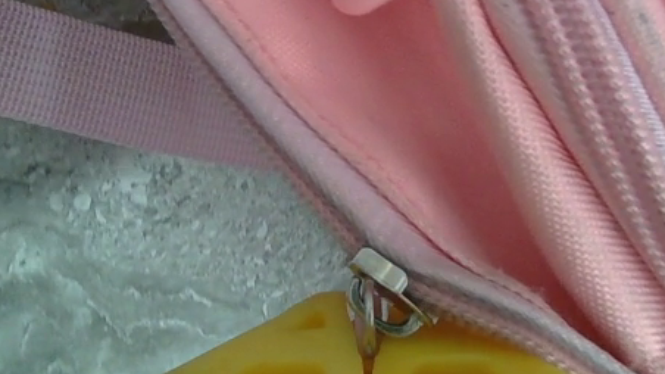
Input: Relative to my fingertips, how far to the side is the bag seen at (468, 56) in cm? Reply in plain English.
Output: Measured left/right from the fingertips, the bag seen at (468, 56) sits 1.4 cm right.
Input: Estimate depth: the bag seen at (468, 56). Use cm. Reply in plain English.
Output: From the lens, the bag seen at (468, 56) is about 7.9 cm away.
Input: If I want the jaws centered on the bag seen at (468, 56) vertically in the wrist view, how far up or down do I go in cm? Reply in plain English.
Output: The gripper's vertical error to the bag seen at (468, 56), expressed in its own frame, is 4.5 cm up.
